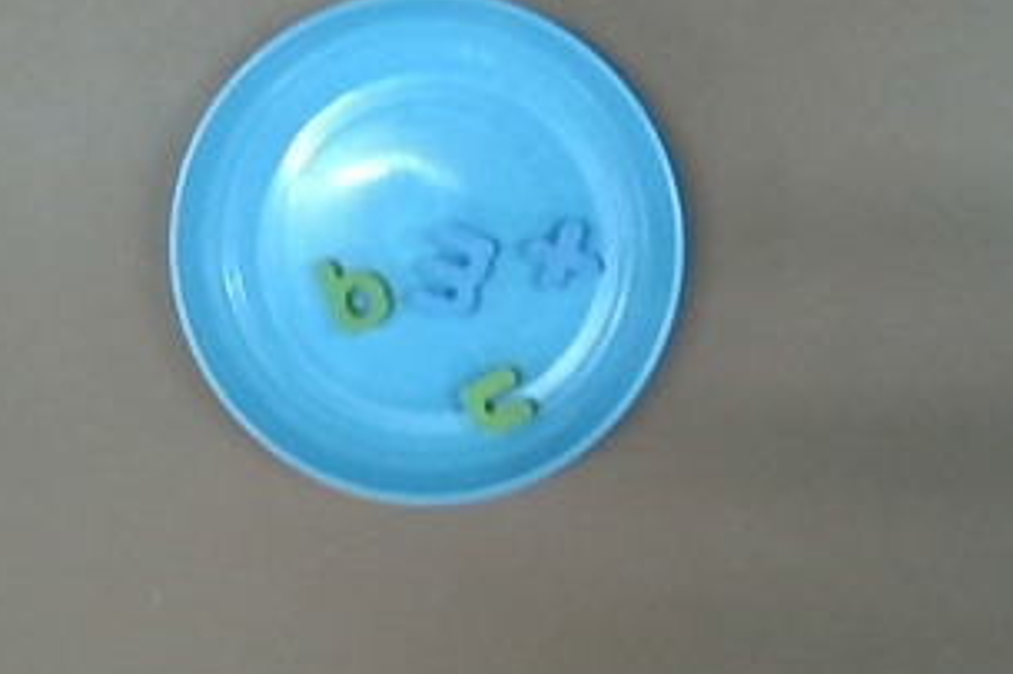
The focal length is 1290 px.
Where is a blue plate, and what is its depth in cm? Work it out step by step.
Location: (430, 234)
Endpoints: (171, 247), (682, 247)
Span in the image = 682 - 171 = 511 px
Physical span ≈ 20.0 cm
Depth = focal length · physical span / span in the image = 1290 · 20.0 / 511 = 50.5 cm
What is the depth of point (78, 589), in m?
0.555
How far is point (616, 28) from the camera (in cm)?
50.9
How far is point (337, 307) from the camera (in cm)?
52.1
